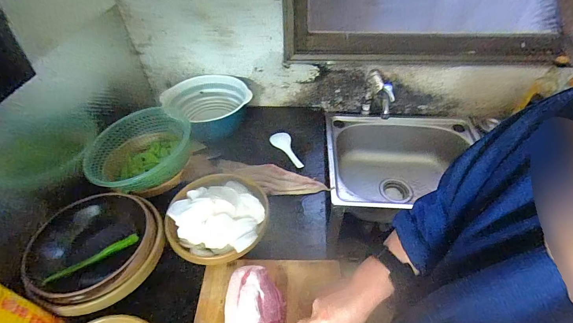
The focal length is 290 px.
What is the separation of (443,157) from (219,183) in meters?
0.838

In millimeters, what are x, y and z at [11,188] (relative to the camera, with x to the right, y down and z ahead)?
(-627, 62, 664)

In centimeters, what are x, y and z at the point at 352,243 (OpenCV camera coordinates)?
(17.7, 22.2, 79.0)

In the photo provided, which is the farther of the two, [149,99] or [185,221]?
[149,99]

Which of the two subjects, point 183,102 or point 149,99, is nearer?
point 183,102

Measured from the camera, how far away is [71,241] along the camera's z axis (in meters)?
0.581

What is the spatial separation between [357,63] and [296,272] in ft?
2.308

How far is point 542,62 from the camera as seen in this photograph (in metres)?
0.934

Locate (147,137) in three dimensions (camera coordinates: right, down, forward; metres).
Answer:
(-0.406, -0.071, 0.851)

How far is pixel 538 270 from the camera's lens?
205 mm

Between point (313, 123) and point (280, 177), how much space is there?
0.316 m

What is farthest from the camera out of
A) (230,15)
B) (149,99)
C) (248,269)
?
(149,99)

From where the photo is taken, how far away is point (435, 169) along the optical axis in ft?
3.566

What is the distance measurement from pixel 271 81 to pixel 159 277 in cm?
71.1

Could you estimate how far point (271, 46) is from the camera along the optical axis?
97.0 centimetres

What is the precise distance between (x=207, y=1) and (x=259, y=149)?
0.449 m

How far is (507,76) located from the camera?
0.978 meters

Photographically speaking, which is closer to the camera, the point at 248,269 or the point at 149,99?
the point at 248,269

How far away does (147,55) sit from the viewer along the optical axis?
0.949 m

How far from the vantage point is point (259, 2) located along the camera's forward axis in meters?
0.845

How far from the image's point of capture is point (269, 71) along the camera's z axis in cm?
101.1

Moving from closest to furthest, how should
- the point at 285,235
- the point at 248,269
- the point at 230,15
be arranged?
the point at 248,269 < the point at 285,235 < the point at 230,15

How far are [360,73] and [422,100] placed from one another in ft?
0.890
